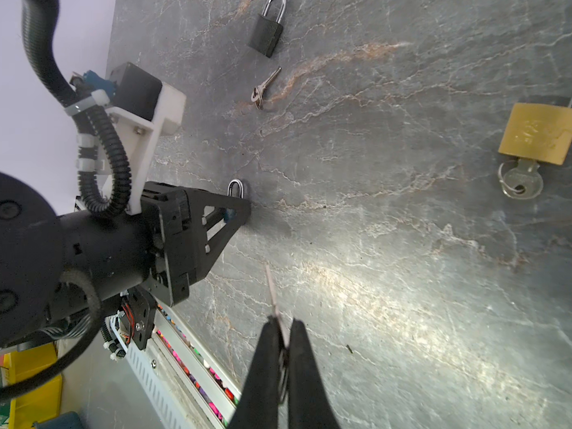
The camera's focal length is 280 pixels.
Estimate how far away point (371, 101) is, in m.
0.194
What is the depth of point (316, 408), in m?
0.060
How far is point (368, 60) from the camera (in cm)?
19.8
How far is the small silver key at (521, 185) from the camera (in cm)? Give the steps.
True size ≈ 1.7 cm
Opposite edges: (517, 164), (525, 199)
Apparent size = √((525 - 517)² + (199 - 164)²) = 36 px
Depth = focal length · true size / apparent size = 280 · 1.7 / 36 = 13.2 cm
